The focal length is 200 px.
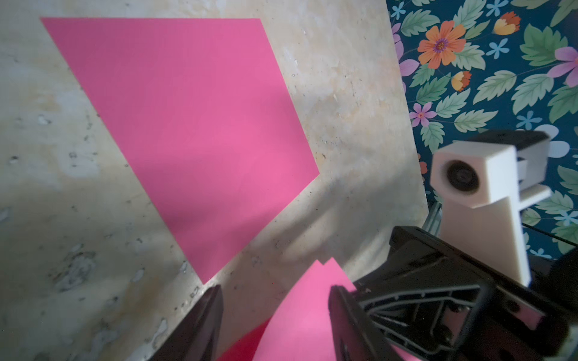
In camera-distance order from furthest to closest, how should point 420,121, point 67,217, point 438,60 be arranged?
point 420,121
point 438,60
point 67,217

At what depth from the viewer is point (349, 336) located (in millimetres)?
77

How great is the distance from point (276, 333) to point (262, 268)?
48 millimetres

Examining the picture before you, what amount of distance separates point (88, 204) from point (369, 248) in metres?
0.287

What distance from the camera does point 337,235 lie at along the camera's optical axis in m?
0.228

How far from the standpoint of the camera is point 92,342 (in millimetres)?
85

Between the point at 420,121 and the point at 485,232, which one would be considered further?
the point at 420,121

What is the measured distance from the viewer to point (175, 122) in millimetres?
120

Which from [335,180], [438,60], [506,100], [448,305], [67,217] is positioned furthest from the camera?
[438,60]

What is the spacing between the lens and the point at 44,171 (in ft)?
0.265

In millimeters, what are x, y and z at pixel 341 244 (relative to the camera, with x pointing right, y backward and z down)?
(59, -232, 68)

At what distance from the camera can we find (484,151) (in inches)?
4.29

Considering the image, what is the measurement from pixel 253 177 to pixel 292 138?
0.196 feet

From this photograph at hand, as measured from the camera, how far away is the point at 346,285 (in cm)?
11.9

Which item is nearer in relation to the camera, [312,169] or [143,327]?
[143,327]

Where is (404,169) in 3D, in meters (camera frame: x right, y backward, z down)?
(0.236, -0.426, -0.021)

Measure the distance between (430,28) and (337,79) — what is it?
424mm

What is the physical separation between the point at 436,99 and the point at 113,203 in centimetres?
67.4

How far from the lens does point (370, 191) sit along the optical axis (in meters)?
0.301

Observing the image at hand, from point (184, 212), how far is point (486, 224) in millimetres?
181

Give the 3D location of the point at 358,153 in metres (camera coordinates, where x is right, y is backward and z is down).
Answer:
(0.095, -0.286, -0.035)

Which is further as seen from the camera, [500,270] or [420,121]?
[420,121]

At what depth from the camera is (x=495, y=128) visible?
19.13 inches
